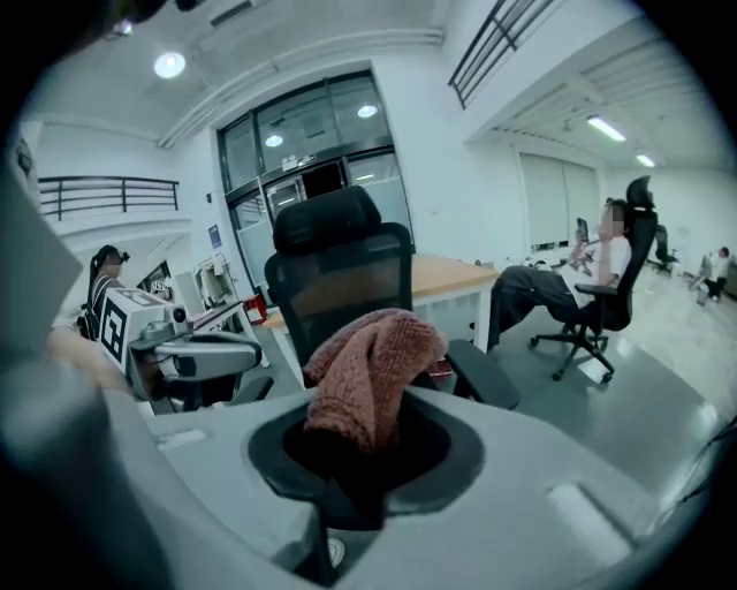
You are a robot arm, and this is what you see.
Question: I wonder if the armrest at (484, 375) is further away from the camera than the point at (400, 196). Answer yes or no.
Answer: no

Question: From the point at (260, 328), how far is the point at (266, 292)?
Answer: 1.11 m

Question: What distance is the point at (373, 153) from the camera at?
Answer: 2.52 m

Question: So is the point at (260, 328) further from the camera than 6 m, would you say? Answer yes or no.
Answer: no

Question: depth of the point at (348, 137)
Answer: 2.43 m

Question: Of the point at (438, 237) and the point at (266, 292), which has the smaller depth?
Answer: the point at (438, 237)

